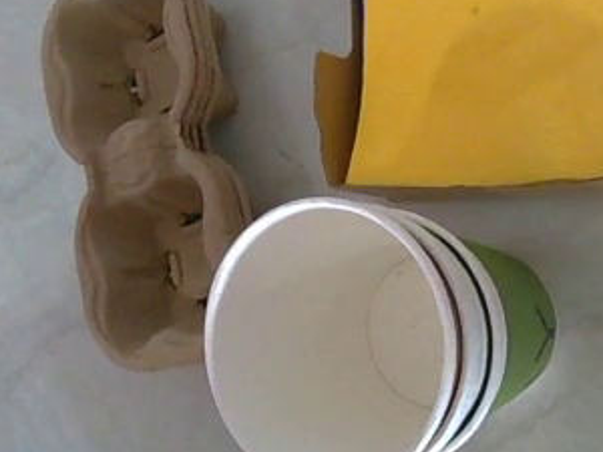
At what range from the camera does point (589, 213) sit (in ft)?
1.085

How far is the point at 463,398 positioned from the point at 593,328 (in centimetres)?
13.0

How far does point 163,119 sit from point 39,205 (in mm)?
177

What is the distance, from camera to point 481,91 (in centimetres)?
32.5

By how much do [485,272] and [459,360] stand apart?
4.3cm

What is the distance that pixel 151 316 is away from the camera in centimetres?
42.8

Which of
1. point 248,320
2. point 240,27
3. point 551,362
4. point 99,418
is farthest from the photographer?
point 99,418

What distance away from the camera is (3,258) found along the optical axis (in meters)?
0.559

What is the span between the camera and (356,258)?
29.6 centimetres

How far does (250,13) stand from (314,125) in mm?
79

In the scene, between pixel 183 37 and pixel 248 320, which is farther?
pixel 183 37

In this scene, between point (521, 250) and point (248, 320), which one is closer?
point (248, 320)

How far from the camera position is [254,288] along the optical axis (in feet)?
0.871

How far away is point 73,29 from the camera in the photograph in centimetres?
43.8

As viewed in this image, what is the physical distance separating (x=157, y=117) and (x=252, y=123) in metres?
0.055

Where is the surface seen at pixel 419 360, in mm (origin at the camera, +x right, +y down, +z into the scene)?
(46, 52, 306)

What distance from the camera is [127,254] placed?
428 mm

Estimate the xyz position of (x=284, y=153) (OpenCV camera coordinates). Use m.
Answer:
(-0.009, -0.038, 0.422)

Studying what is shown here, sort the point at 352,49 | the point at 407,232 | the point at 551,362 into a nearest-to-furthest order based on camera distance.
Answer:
the point at 407,232
the point at 551,362
the point at 352,49

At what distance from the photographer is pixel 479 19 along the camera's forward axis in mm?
327

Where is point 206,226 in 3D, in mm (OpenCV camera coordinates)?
(-45, 0, 374)

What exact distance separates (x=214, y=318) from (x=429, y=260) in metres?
0.078

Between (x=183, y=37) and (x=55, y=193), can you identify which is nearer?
(x=183, y=37)
